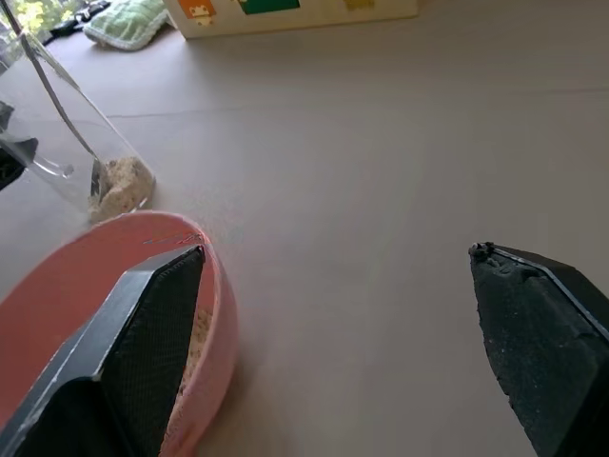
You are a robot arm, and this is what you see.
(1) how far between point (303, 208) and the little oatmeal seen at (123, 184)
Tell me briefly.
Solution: Just about 0.151 m.
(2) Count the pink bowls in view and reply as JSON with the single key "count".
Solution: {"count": 1}
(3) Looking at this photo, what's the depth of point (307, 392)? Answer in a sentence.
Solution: That's 0.169 m.
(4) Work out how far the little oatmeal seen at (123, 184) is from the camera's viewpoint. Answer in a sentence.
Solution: It's roughly 0.292 m from the lens.
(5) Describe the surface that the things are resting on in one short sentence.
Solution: The things are resting on a plain, light grey surface.
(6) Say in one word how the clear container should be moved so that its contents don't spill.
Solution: Slowly
